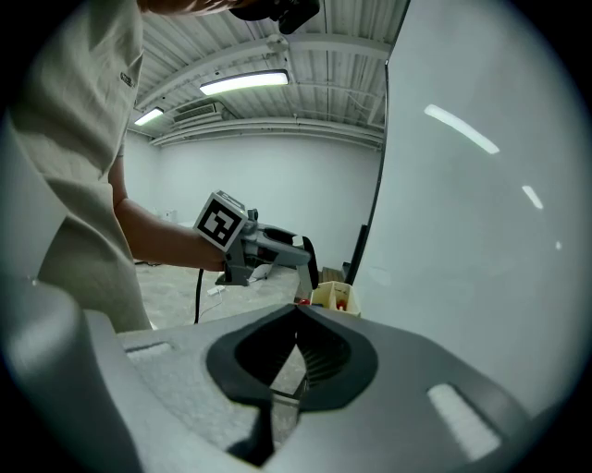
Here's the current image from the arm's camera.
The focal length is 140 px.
pixel (317, 221) z-depth - 2.42 metres
farther target (pixel (241, 167), pixel (209, 233)) - Pixel (241, 167)
closer to camera (pixel (296, 364) vs pixel (293, 290)) - Pixel (296, 364)
pixel (395, 267) depth from viewpoint - 0.18 metres
